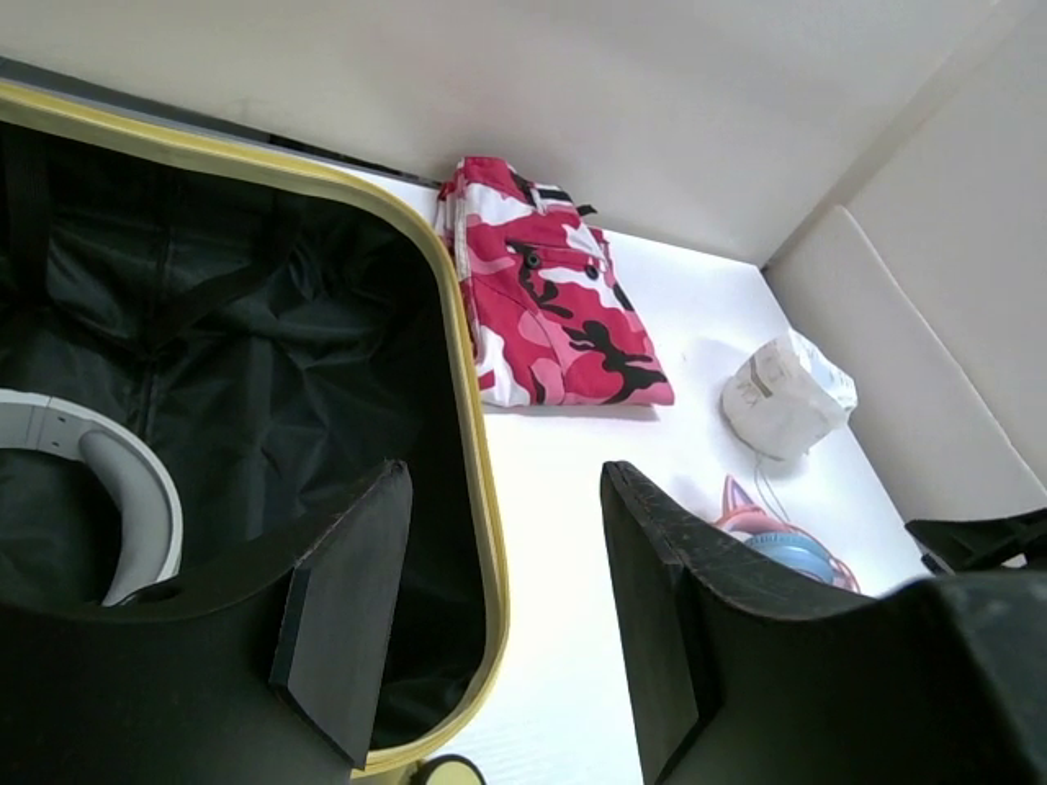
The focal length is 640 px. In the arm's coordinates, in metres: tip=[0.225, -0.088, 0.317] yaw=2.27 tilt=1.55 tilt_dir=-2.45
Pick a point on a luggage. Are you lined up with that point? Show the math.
Luggage: at (234, 298)
Going straight down, the gripper lands at: (279, 722)
Gap right in the image ≈ -0.101 m
Gap up in the image ≈ 0.278 m
Image right, in the arm's axes = (cos(yaw), sin(yaw)) = (cos(2.27), sin(2.27)) = (-0.644, 0.765)
Image up, in the arm's axes = (-sin(yaw), cos(yaw)) = (-0.765, -0.644)
Move = gap right × image right + gap up × image up = -0.101 × (-0.644, 0.765) + 0.278 × (-0.765, -0.644) = (-0.148, -0.256) m
New position = tip + move = (0.225, -0.088) + (-0.148, -0.256) = (0.077, -0.344) m
Distance to move = √((-0.148)² + (-0.256)²) = 0.296 m
Lined up (within 0.02 m)? 0.296 ≥ 0.02, so no
